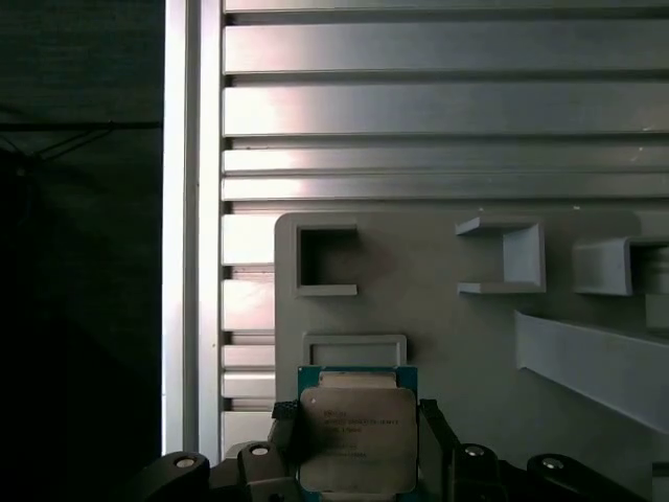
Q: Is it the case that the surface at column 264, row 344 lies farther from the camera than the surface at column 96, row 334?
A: No
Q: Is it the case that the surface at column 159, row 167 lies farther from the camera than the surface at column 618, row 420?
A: Yes
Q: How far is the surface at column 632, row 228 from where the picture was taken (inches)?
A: Around 9.7 inches
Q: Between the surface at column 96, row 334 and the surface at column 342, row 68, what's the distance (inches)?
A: Around 43.2 inches
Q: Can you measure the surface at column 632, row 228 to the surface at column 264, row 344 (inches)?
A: Around 9.1 inches
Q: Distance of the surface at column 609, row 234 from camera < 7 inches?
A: No
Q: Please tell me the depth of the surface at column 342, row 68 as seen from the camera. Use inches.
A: Around 10.1 inches
